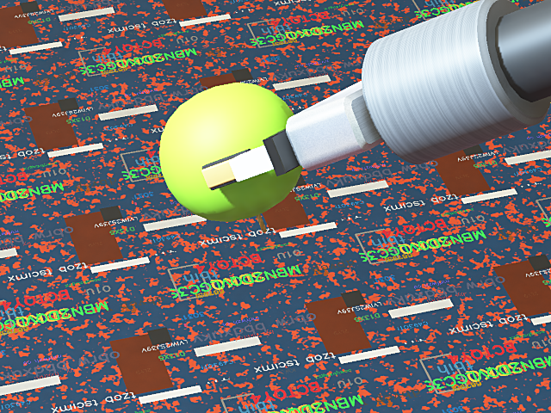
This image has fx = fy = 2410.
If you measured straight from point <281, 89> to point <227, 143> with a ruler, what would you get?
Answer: 1.84 m
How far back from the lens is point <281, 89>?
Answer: 3.05 m
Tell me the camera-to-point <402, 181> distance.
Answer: 2.91 m
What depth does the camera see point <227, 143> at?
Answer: 1.22 m
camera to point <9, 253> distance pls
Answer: 2.80 m
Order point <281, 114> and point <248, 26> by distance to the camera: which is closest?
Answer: point <281, 114>
